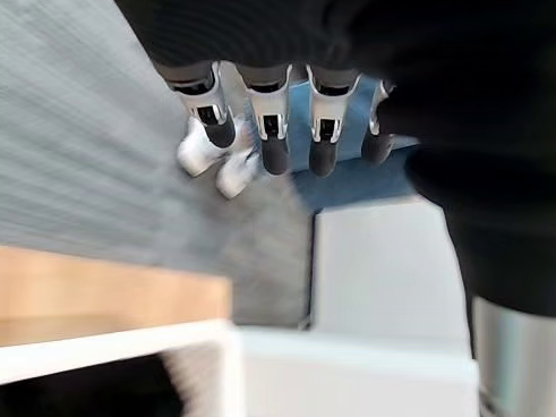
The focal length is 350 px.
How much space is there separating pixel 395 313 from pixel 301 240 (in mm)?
515

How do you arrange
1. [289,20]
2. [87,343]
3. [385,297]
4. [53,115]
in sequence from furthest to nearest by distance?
[385,297]
[53,115]
[87,343]
[289,20]

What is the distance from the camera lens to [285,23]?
0.070 m

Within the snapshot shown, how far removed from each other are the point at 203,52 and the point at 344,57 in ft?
0.117

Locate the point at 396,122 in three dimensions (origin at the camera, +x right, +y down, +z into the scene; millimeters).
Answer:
(22, -16, 66)

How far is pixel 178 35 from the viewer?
0.269 feet

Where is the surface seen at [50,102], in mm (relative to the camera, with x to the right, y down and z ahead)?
(-437, -203, 735)

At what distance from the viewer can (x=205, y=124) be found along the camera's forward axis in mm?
162

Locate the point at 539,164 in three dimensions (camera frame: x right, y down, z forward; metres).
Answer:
(0.039, -0.007, 0.051)

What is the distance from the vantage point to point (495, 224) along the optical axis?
0.058 meters

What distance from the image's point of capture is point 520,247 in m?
0.057

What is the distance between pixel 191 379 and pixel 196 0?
319 mm

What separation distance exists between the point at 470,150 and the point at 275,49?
0.046m

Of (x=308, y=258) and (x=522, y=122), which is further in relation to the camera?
(x=308, y=258)

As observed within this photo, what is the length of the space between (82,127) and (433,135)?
2.806 feet

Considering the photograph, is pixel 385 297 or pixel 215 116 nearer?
pixel 215 116

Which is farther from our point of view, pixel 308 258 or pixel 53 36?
pixel 308 258

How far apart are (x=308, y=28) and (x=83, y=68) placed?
0.868m

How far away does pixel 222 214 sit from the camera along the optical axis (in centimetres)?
111.3

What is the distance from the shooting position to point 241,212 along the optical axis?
3.903 feet

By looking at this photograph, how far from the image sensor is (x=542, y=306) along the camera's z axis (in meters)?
0.060

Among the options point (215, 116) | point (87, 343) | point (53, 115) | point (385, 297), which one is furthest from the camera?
point (385, 297)

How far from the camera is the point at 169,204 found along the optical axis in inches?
37.56
